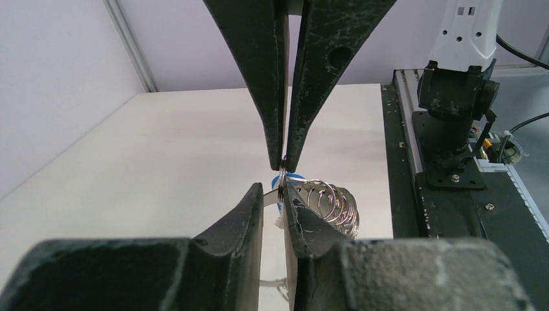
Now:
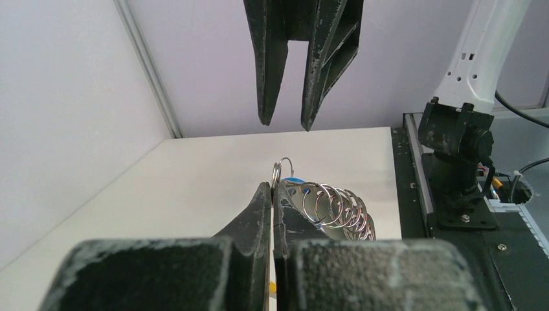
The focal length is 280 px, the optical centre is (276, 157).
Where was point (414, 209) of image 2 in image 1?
[403, 169]
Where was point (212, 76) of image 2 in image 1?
[188, 22]
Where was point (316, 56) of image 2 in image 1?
moved
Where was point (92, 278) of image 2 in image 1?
on the gripper
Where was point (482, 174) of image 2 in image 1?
[473, 134]
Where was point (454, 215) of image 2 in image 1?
[443, 175]
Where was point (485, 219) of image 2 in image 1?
[474, 179]
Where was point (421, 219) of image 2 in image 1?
[410, 179]
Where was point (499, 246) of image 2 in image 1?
[487, 206]
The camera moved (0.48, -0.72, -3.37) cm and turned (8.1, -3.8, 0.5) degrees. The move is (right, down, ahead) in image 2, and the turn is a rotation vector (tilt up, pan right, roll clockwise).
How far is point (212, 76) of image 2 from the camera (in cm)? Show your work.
Match in image 1: (188, 22)
Lens distortion: small
With the camera's turn undone = (188, 22) rotated by (-8.1, 3.8, -0.5) degrees = (211, 70)
Shift in y = 70 − 76 = -6 px, too small to triangulate
Depth by eye ≈ 82.5 cm
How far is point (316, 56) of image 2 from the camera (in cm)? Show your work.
Match in image 1: it moved, so can't triangulate
Depth by eye ≈ 15.7 cm
